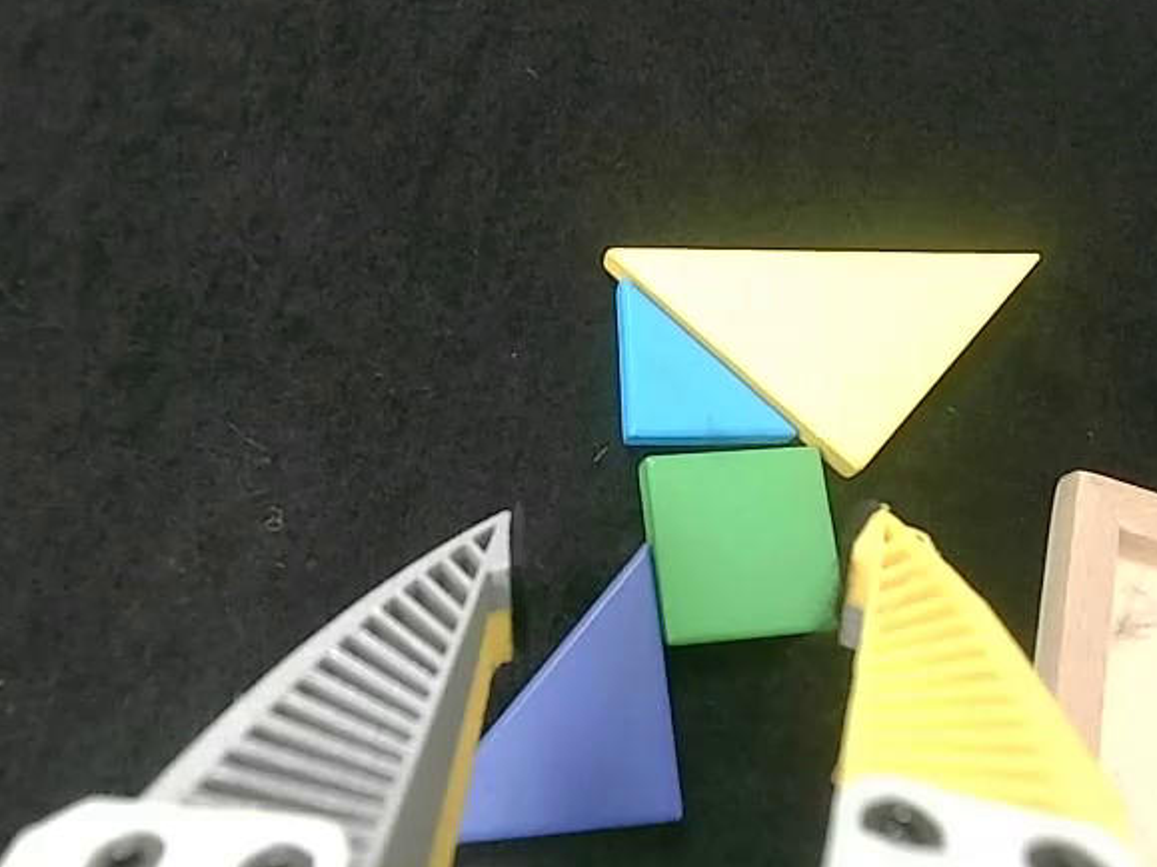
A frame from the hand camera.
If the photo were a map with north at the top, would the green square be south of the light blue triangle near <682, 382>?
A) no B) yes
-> B
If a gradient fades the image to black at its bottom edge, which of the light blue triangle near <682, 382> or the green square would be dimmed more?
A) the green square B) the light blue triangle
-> A
